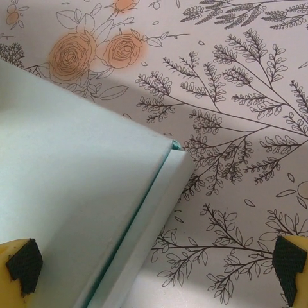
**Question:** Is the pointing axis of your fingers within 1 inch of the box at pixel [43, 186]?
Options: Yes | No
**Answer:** No

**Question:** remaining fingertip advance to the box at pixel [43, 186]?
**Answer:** 2.3 centimeters

